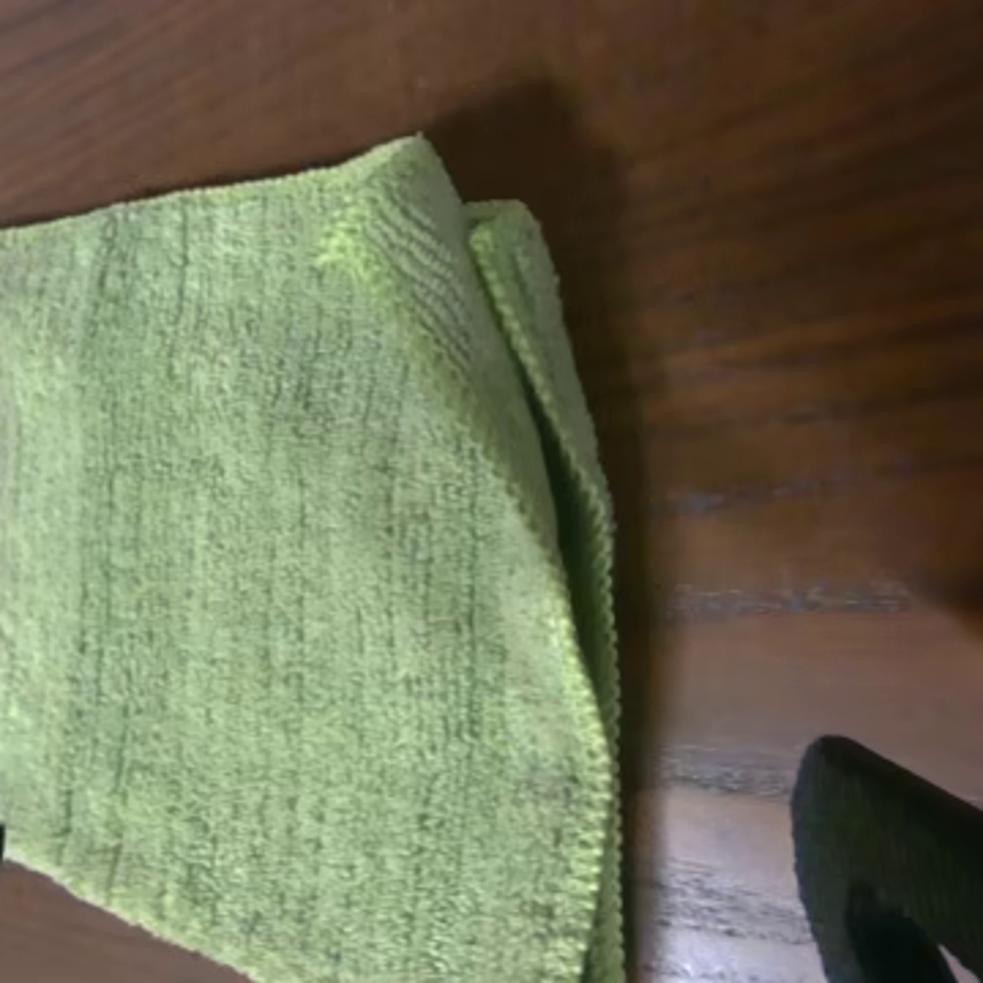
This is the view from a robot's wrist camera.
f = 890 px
To bring the tool in line with the green cloth at (173, 542), nudge it left.
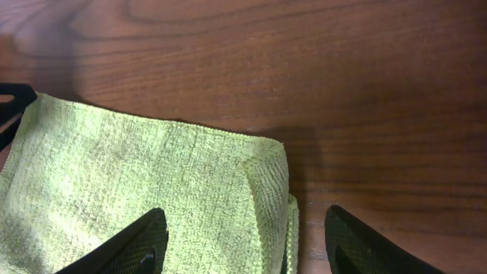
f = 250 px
To bring the tool in line with the green cloth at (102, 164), nudge it left.
